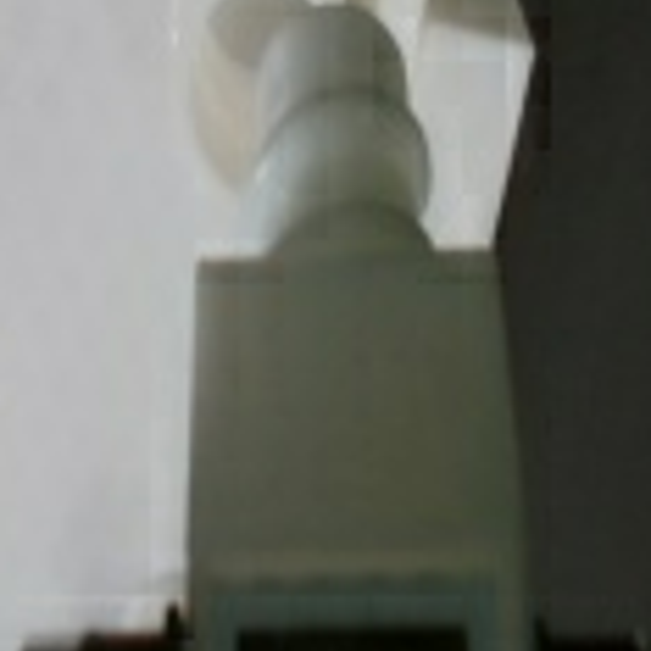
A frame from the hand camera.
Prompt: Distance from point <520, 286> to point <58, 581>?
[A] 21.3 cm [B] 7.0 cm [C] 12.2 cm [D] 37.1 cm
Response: C

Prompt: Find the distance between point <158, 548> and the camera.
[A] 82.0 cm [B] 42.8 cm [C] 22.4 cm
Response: C

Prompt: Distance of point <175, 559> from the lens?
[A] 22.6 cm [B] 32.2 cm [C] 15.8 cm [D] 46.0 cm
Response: A

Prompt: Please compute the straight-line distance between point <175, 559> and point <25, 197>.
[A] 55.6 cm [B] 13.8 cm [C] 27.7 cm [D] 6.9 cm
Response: D

